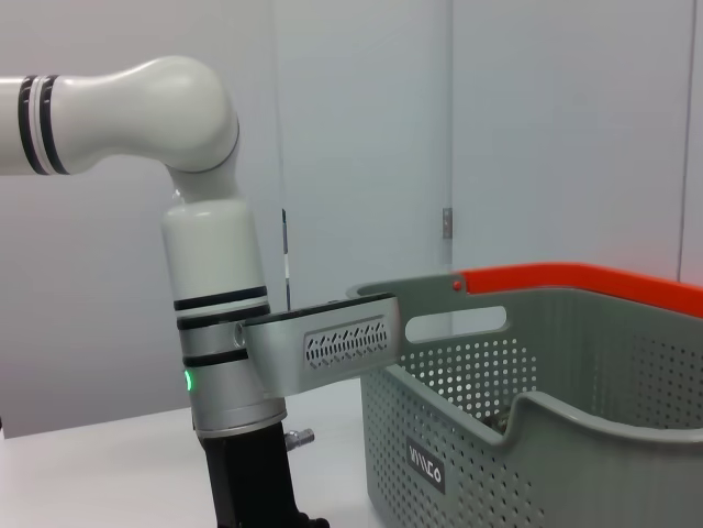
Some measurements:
In this image, the depth of the bin at pixel (527, 441) is roughly 35 cm.
In this image, the depth of point (35, 207) is roughly 84 cm.
In this image, the depth of point (156, 260) is roughly 90 cm.
